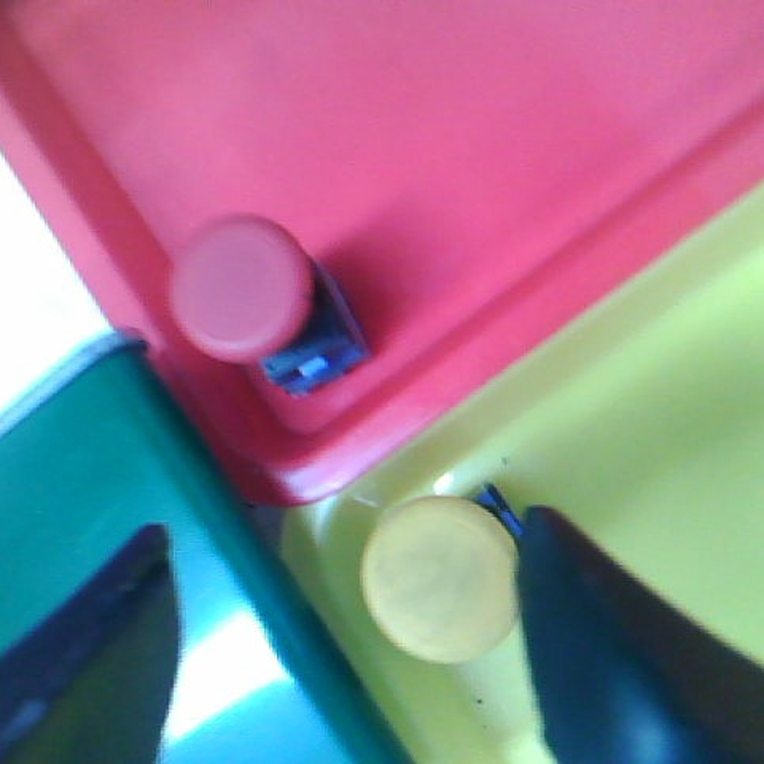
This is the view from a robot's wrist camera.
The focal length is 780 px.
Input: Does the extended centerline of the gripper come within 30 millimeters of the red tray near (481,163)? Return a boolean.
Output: false
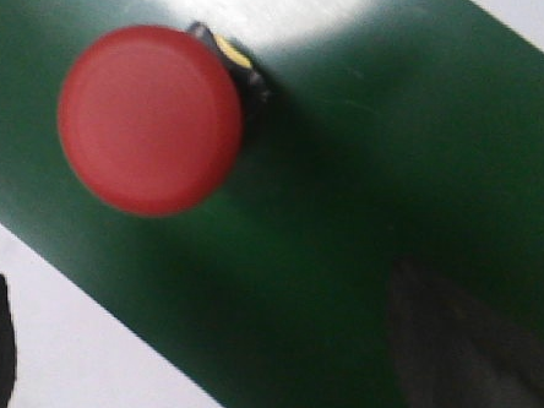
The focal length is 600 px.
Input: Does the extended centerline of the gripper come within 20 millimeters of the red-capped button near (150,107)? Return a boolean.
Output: false
